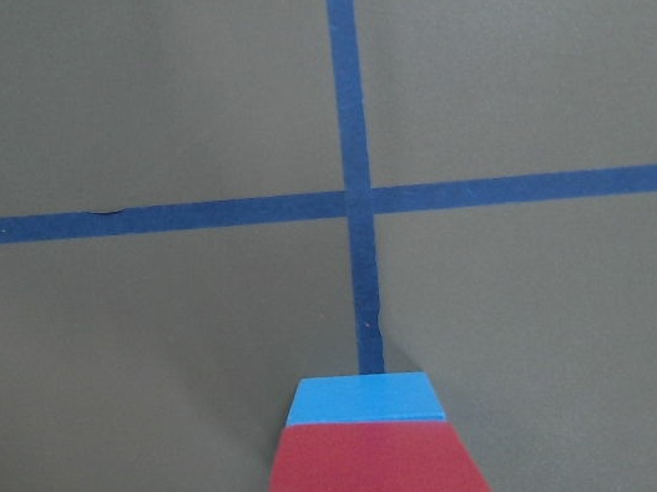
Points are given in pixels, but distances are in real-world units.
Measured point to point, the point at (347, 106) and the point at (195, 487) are 16 cm apart.
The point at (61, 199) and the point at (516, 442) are 20 cm apart.
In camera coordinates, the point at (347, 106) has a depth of 22 cm.
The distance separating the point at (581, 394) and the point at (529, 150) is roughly 10 cm.
